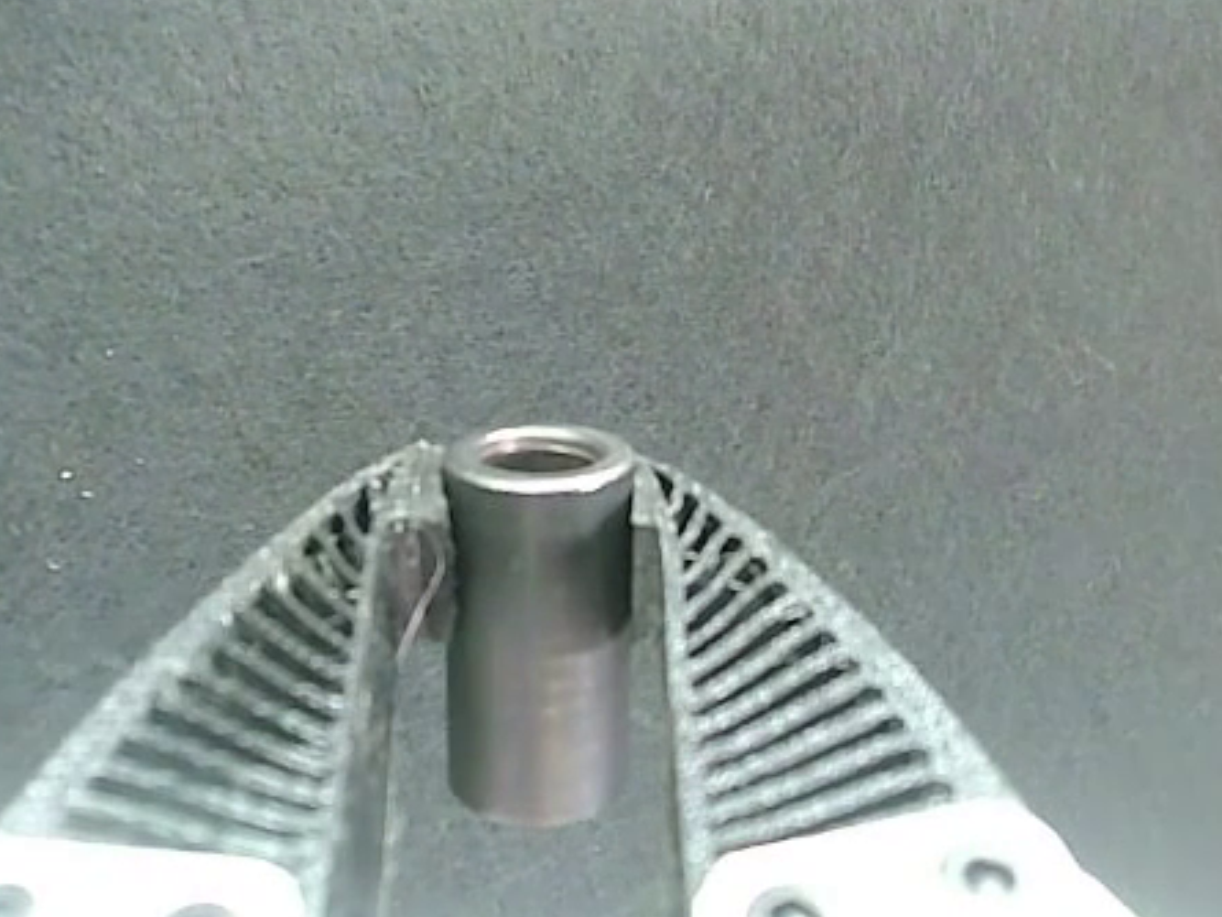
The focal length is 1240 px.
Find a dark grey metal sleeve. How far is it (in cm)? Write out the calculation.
Location: (536, 616)
Edges: (540, 426), (540, 825)
Size in pixels = 825 − 426 = 399 px
Actual size ≈ 4.2 cm
Depth = focal length × actual size / size in pixels = 1240 × 4.2 / 399 = 13.1 cm
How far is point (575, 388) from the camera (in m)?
0.23
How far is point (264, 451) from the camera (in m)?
0.20
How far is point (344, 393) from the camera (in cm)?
21.0
